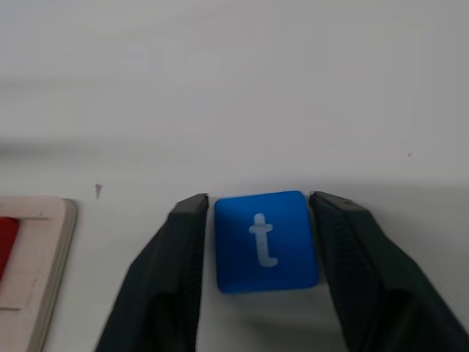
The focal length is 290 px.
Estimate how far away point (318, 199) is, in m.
0.100
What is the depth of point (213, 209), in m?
0.107
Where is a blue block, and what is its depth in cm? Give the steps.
Pixel: (264, 243)
Opposite edges: (215, 245), (312, 238)
Span in pixels = √((312 - 215)² + (245 - 238)²) = 97 px
Physical span ≈ 3.3 cm
Depth = focal length × physical span / span in pixels = 290 × 3.3 / 97 = 9.9 cm
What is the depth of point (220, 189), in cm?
12.1
